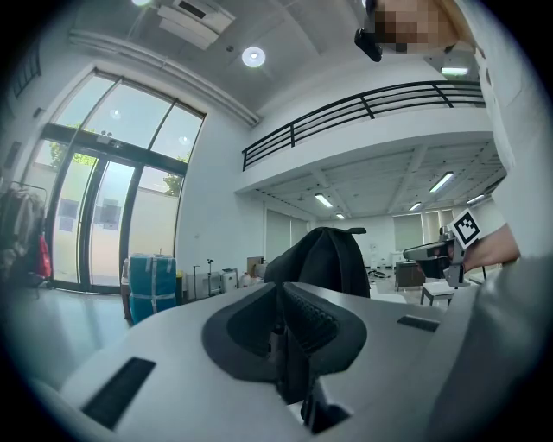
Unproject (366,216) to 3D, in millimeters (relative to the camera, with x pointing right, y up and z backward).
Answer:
(4402, 144, -5640)

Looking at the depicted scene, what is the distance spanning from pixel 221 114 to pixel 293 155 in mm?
2660

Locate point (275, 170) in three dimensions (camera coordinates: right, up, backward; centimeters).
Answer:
(-3.3, 89.2, -228.8)

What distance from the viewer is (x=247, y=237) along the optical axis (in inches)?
128.43

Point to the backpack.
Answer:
(324, 257)

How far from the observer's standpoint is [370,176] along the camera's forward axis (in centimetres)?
245.1

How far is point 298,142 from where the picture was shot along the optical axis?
235.3 cm

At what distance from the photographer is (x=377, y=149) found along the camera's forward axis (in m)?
1.38

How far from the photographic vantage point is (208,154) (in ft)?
8.48

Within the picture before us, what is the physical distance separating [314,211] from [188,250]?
500.9cm

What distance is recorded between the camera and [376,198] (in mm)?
3575

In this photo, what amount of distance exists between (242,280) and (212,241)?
41.68 inches

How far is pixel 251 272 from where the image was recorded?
316.6 centimetres

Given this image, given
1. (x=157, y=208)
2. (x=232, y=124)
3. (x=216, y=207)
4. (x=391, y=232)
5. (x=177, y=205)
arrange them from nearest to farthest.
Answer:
(x=157, y=208) → (x=177, y=205) → (x=216, y=207) → (x=232, y=124) → (x=391, y=232)

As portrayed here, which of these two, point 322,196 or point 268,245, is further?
point 268,245

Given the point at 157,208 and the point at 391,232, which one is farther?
the point at 391,232

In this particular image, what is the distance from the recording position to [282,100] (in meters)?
2.71

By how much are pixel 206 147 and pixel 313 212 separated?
4921 mm
